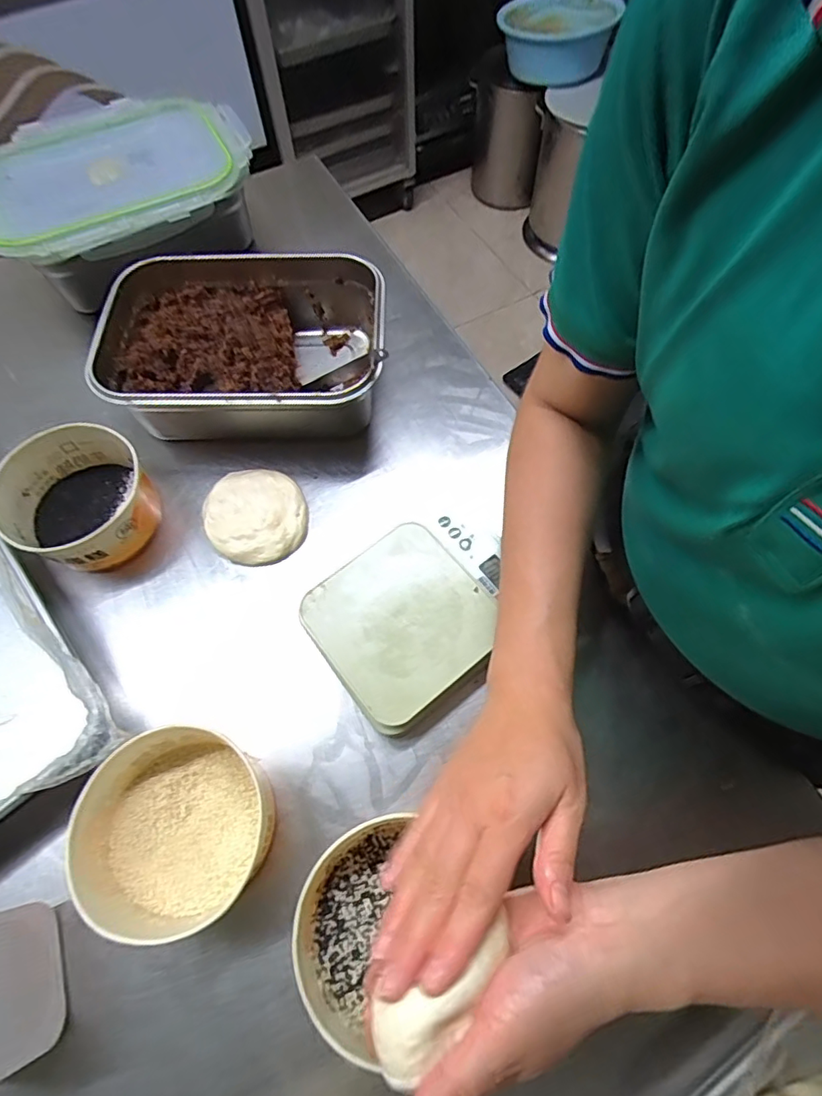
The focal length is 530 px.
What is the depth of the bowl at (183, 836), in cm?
39.0
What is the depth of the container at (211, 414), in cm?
55.7
